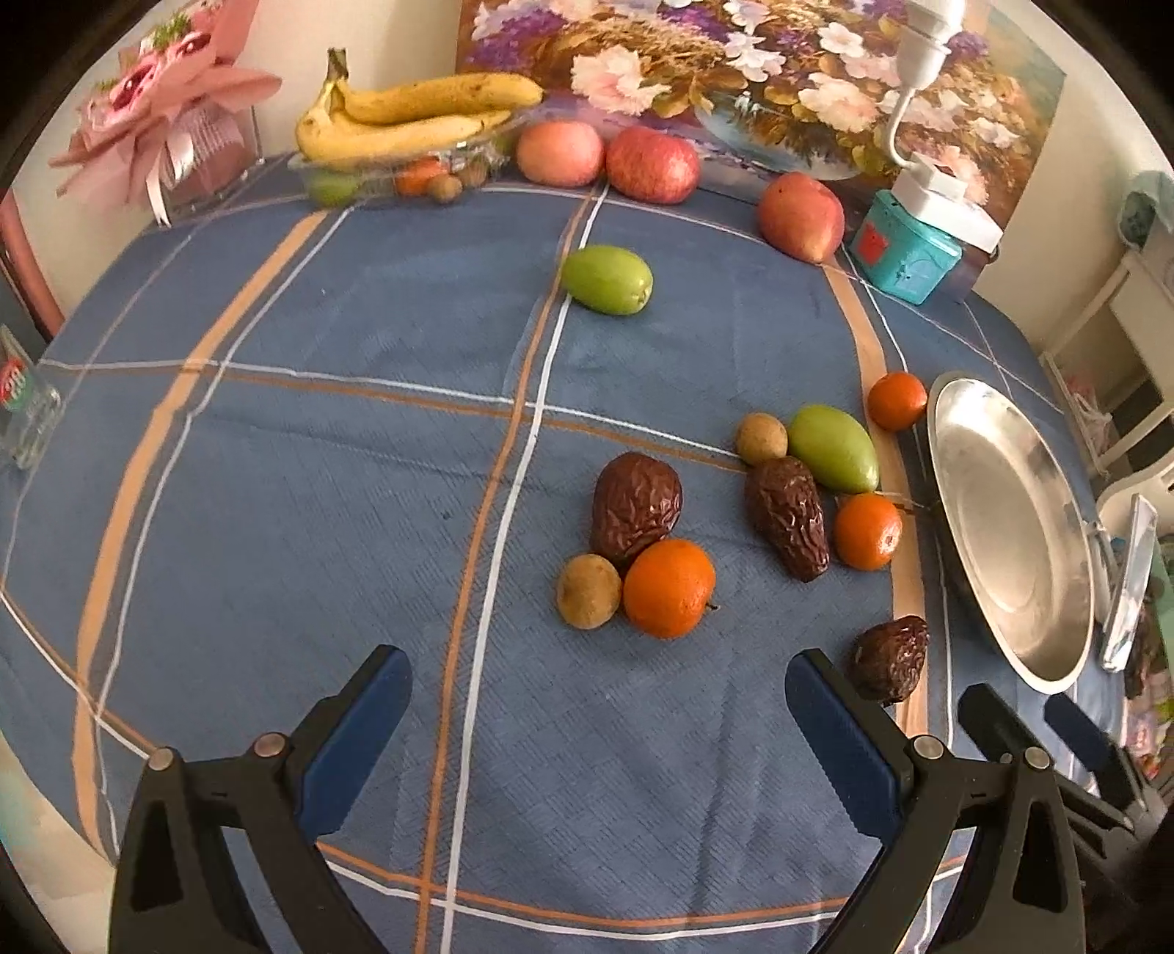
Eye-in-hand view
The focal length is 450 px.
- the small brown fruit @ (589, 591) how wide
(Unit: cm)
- 2.3 centimeters.
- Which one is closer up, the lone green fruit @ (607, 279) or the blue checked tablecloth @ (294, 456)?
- The blue checked tablecloth.
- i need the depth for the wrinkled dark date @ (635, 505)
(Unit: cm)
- 16.1 centimeters.
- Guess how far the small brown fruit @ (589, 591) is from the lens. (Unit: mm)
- 152 millimeters.
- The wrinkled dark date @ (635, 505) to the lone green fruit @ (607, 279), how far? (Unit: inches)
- 5.1 inches.
